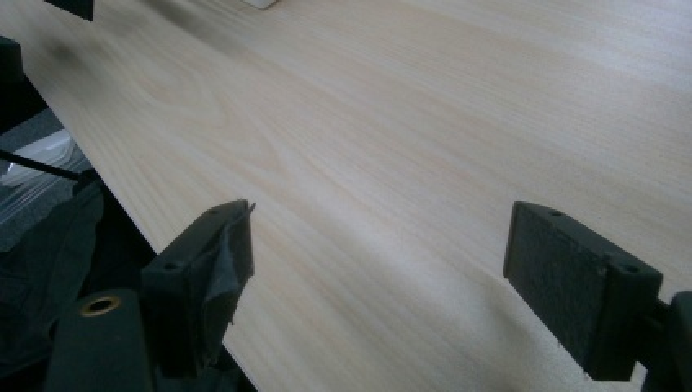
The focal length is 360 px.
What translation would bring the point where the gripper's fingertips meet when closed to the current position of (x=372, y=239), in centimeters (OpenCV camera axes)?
(0.2, 1.0, 2.2)

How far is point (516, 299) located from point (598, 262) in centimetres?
5.7

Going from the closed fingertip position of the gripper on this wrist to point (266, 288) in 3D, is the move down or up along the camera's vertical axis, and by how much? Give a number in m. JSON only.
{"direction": "down", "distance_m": 0.028}

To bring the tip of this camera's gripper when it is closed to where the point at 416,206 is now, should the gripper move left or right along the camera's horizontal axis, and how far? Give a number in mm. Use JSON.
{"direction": "right", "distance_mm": 19}

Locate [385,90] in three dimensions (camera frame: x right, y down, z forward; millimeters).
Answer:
(20, -52, 174)

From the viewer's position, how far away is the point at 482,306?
0.375 feet

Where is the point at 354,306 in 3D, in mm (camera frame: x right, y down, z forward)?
(3, 38, 123)

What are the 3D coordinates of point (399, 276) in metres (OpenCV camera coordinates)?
(0.019, 0.028, 0.125)

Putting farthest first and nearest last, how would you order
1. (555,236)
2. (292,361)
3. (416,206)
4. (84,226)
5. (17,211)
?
1. (17,211)
2. (84,226)
3. (416,206)
4. (292,361)
5. (555,236)

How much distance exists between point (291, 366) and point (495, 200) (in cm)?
9.3

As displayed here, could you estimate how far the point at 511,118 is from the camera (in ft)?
0.493

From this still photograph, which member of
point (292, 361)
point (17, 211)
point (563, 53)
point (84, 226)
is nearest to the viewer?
point (292, 361)

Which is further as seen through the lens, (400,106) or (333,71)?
(333,71)

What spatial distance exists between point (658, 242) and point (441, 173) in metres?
0.073

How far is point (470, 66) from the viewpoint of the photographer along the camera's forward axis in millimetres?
171

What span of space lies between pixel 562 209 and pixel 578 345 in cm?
7.2

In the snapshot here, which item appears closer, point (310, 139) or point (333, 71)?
point (310, 139)

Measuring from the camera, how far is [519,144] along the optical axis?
0.143 meters

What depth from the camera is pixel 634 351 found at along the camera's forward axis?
0.060 metres

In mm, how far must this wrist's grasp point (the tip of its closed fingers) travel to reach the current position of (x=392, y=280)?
27

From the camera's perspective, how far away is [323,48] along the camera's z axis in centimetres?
20.2

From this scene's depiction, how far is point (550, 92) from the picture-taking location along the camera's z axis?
0.502 ft

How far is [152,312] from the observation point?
6.2 cm

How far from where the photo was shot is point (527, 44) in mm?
171

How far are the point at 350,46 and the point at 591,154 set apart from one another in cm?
13.0

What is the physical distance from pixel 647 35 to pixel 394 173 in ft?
0.434

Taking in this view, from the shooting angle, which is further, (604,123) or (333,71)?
(333,71)
